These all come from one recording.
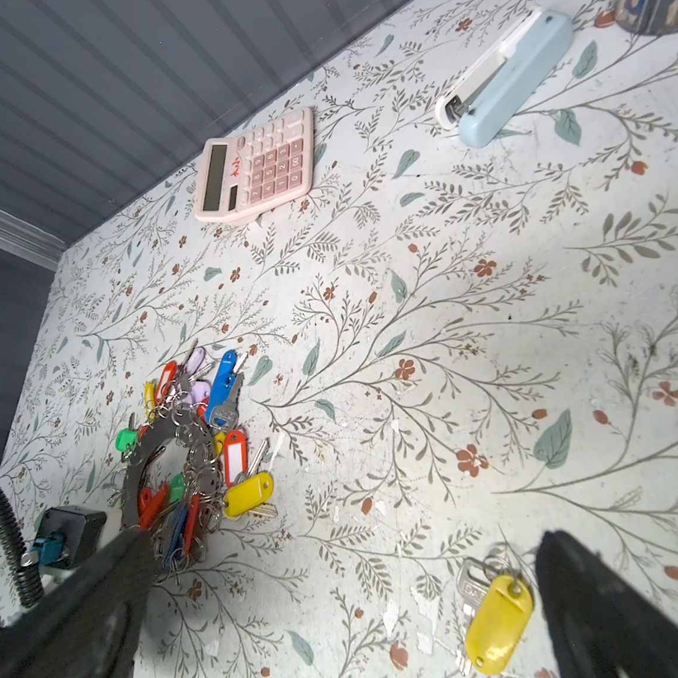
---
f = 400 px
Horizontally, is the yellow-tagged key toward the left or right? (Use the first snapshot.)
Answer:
Right
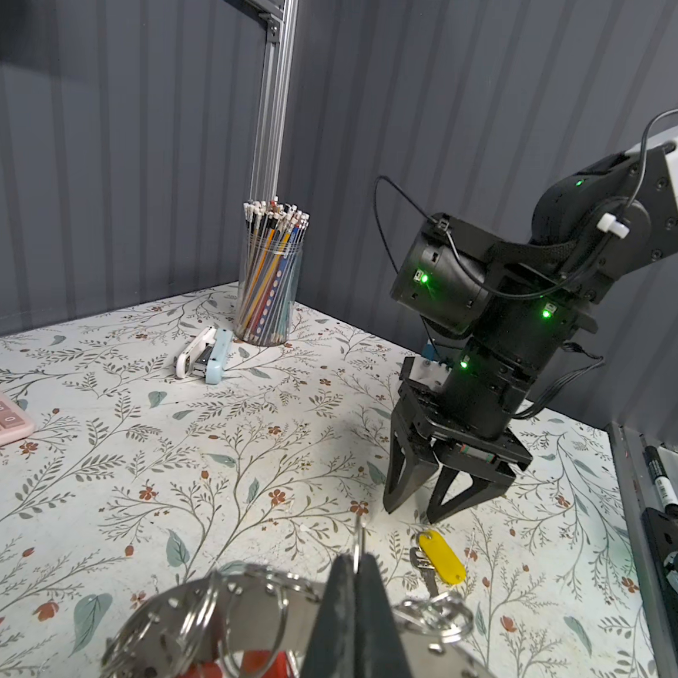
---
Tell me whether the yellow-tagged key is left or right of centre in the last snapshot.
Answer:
Right
